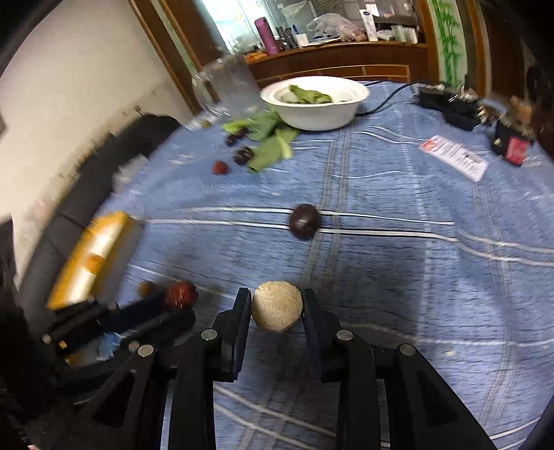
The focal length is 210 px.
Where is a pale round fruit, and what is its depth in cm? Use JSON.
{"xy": [277, 306], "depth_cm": 10.7}
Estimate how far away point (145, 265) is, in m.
0.223
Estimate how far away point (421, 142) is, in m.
0.194
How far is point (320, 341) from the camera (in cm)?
7.6
